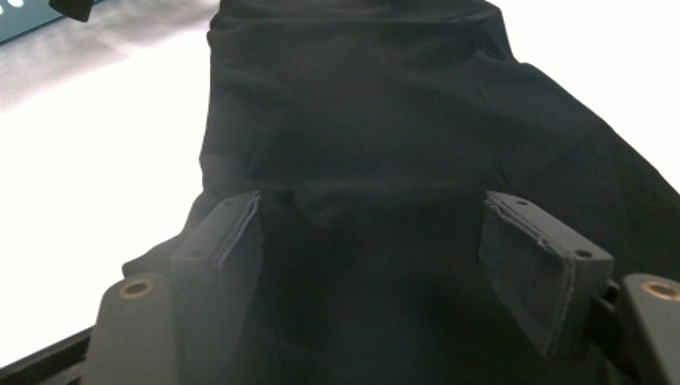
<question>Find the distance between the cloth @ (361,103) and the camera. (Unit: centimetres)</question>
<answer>18.7</answer>
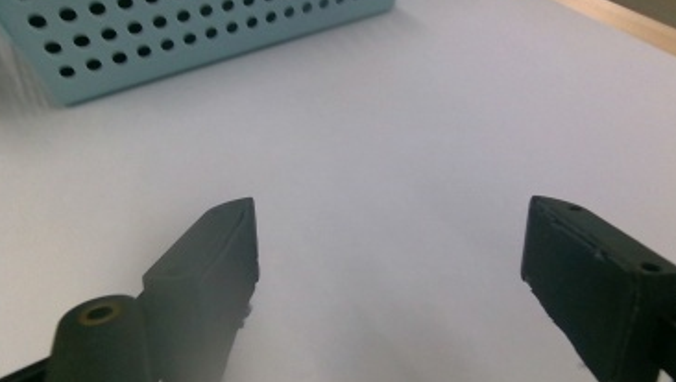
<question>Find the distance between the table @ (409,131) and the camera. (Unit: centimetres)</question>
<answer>24.8</answer>
